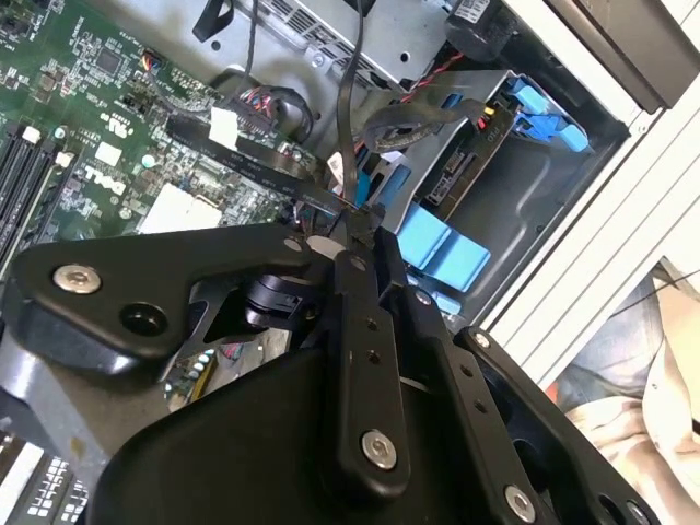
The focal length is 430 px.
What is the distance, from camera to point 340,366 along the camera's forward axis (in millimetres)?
78

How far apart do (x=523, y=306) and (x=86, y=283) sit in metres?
0.446

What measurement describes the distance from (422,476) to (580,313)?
0.474 metres

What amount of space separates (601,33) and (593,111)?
0.035 meters

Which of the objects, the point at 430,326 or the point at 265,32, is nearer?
the point at 430,326

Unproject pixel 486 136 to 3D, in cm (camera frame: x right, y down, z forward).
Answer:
(6.2, -5.7, 19.5)

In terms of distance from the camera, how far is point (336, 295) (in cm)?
10.1

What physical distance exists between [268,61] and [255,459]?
294 mm

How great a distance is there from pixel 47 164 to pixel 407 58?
22.6cm

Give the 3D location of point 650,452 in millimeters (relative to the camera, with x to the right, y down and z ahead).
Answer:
(484, 307, 689)

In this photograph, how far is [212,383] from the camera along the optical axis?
0.352m

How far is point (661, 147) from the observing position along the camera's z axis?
1.347 ft

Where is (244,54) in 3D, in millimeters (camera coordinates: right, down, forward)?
(-72, -142, 294)

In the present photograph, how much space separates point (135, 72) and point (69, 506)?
0.294m

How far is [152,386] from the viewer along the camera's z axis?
6.9 centimetres

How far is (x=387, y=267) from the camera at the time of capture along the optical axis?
0.440ft

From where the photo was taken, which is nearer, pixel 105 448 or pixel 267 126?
pixel 105 448

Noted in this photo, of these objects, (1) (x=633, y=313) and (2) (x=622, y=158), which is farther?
(1) (x=633, y=313)

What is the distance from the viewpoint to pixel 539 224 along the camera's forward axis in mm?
232

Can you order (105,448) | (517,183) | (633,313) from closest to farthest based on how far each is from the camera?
1. (105,448)
2. (517,183)
3. (633,313)

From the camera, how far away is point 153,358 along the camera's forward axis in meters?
0.064

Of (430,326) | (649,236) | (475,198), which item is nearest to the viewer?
(430,326)

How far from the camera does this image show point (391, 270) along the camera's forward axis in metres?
0.132
